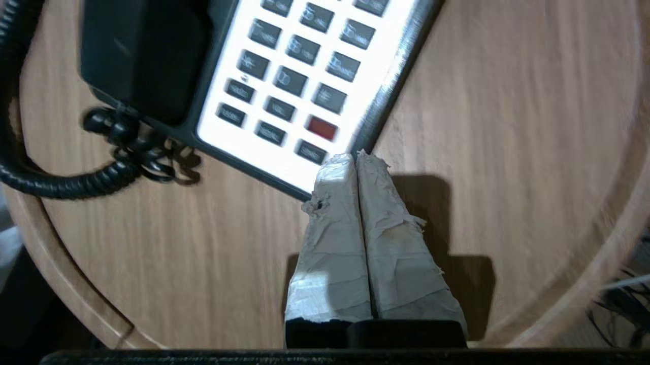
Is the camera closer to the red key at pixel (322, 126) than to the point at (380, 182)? No.
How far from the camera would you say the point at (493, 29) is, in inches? About 6.5 inches.
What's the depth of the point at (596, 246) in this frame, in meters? About 0.160 meters.
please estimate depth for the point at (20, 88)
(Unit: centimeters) About 21.8 centimeters.
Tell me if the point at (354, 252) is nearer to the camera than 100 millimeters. Yes.
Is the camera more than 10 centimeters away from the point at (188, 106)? Yes.
